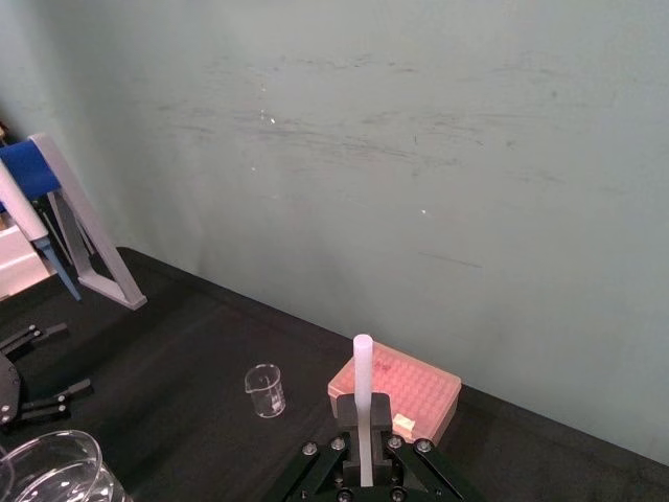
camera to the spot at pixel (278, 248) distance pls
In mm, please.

~1021 millimeters.

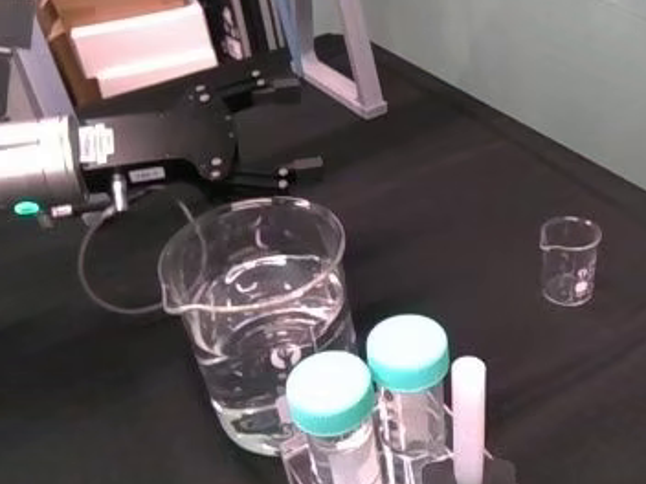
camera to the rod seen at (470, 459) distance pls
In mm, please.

~155 millimeters.

